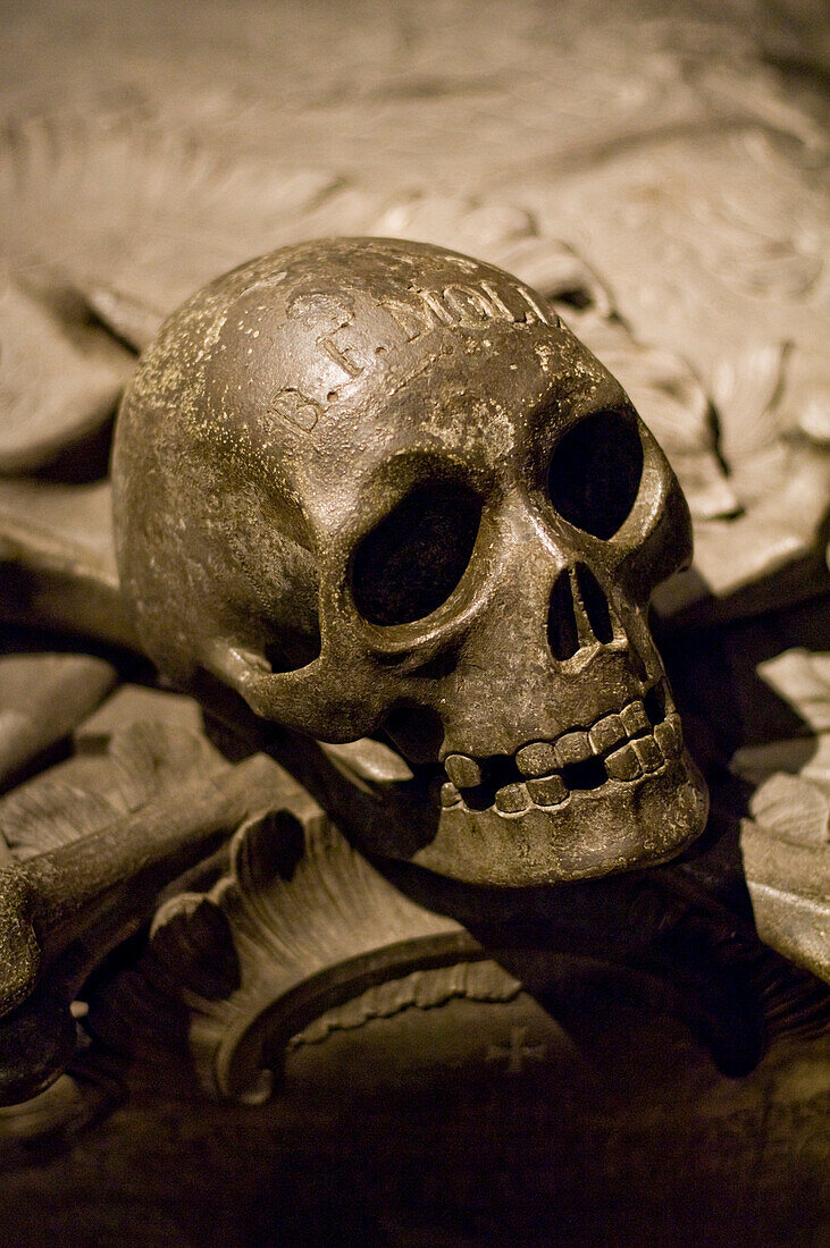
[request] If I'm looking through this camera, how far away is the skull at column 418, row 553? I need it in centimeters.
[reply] 42.2 cm from the camera.
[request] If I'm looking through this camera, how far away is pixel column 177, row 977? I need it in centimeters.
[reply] 48.0 cm from the camera.
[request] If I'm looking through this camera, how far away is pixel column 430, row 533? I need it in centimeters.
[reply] 42.1 cm from the camera.
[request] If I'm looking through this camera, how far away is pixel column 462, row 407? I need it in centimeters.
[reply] 40.4 cm from the camera.
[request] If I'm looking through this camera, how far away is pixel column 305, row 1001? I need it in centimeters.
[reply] 48.4 cm from the camera.
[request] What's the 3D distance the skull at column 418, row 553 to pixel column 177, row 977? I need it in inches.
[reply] Close to 6.7 in.
